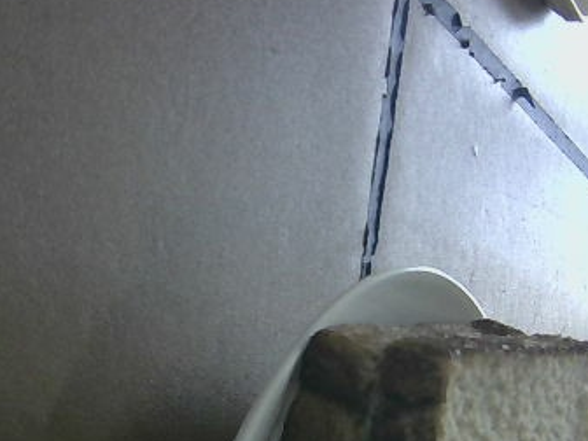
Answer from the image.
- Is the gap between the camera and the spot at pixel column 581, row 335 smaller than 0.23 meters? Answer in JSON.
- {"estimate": false}
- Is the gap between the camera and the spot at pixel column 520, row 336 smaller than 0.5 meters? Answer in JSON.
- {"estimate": true}
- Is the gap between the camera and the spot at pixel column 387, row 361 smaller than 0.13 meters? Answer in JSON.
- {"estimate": false}
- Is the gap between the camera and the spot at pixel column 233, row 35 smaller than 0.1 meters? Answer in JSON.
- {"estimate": false}
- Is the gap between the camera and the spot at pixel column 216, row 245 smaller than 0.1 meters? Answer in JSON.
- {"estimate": false}
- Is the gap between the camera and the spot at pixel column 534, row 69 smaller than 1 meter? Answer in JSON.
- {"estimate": true}
